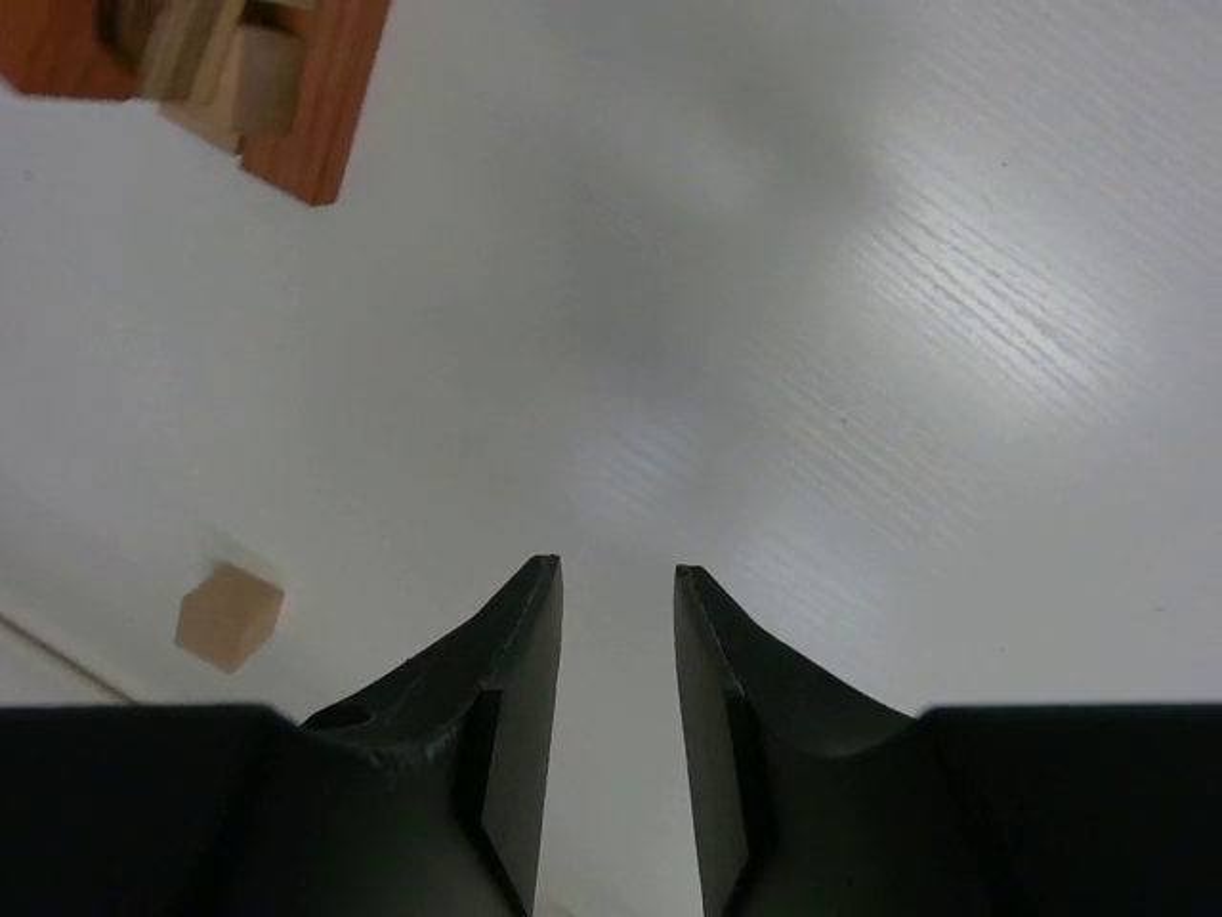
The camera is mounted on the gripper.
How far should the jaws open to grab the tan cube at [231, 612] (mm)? 40 millimetres
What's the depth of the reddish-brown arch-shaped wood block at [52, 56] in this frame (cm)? 16.6 centimetres
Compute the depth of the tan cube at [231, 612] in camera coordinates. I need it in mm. 326 millimetres
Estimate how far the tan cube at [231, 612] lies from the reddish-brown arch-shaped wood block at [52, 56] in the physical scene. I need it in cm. 22.7 centimetres
